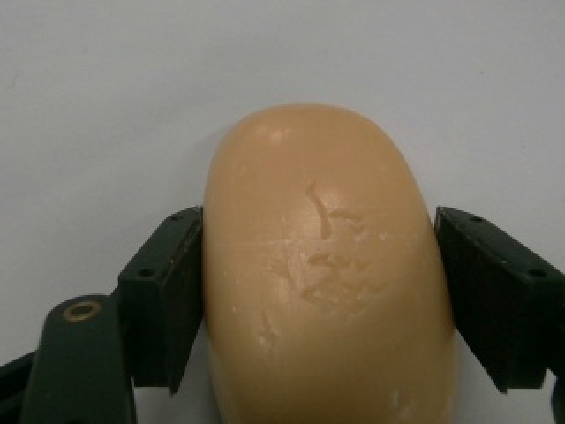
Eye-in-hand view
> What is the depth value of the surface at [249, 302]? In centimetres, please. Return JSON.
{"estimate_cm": 7.3}
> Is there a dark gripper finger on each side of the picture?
Yes, one on each side.
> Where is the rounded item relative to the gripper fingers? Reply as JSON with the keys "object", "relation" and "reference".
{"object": "rounded tan item", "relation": "between", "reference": "two dark gripper fingers"}
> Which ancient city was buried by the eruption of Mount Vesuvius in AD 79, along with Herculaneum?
Pompeii
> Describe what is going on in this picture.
A smooth, rounded tan object that looks like a bar of soap sits between two dark gripper fingers. Its top has some worn, dented markings and a faint line across it. The background is a plain, pale surface.
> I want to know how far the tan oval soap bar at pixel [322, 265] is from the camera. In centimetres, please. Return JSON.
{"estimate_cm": 7.5}
